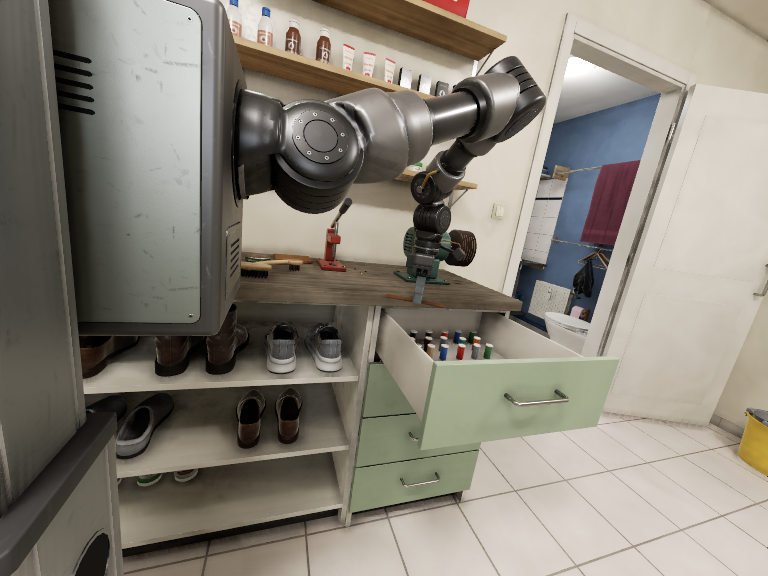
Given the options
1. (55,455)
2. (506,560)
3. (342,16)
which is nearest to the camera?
(55,455)

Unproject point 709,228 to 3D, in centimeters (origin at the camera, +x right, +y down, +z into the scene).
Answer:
(193.3, -35.3, 181.1)

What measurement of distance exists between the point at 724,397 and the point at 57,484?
3.270 meters

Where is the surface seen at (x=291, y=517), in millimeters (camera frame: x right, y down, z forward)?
(-324, 805, 1070)

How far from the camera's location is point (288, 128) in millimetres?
313

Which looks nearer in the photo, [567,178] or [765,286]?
[765,286]

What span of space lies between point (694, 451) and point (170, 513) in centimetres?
267.9

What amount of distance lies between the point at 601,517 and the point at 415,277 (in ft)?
4.239

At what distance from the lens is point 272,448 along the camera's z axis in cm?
97.4

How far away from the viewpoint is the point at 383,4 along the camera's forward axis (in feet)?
3.456

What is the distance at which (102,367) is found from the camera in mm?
815

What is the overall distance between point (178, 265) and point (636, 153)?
367.2 cm

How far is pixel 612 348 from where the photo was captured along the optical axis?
78.65 inches

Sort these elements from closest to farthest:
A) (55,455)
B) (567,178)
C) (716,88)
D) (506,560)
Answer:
1. (55,455)
2. (506,560)
3. (716,88)
4. (567,178)

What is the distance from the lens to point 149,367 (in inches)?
33.94

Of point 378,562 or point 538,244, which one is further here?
point 538,244

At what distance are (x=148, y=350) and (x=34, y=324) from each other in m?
0.946

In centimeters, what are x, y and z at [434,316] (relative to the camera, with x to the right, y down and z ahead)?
(18.2, 10.3, 110.1)

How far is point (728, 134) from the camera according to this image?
169.8 centimetres

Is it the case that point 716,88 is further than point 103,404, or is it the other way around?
point 716,88

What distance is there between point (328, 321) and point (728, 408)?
2.793 meters

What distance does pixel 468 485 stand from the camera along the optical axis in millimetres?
1217

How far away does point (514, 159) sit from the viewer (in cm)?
150.4
